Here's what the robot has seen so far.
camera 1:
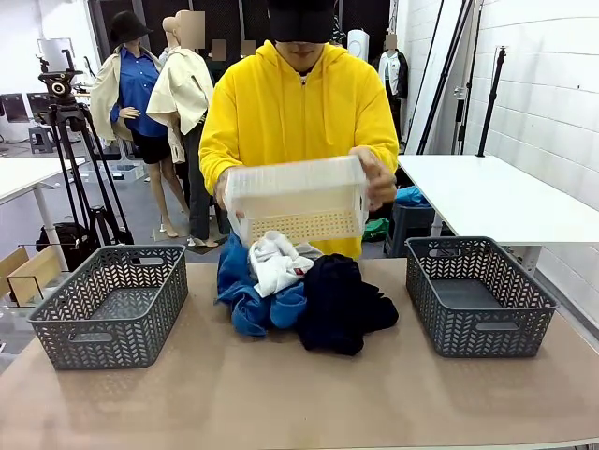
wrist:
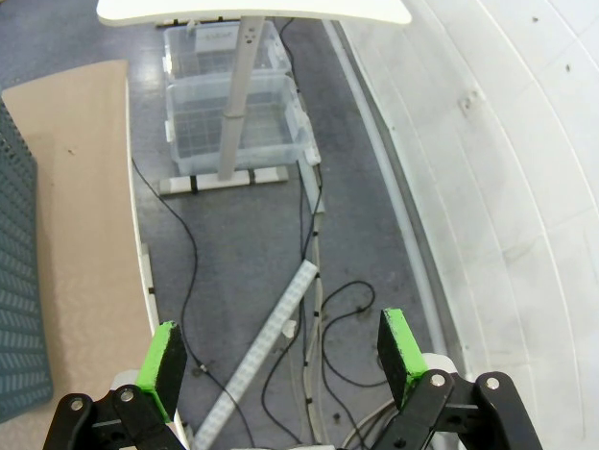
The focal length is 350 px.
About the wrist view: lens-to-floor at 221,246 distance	125 cm
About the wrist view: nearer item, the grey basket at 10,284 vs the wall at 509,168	the grey basket
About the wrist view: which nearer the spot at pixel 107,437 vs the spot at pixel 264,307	the spot at pixel 107,437
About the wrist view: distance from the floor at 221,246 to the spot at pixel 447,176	88 cm
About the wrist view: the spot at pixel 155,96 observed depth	140 cm
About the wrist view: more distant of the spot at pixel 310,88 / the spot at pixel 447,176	the spot at pixel 310,88
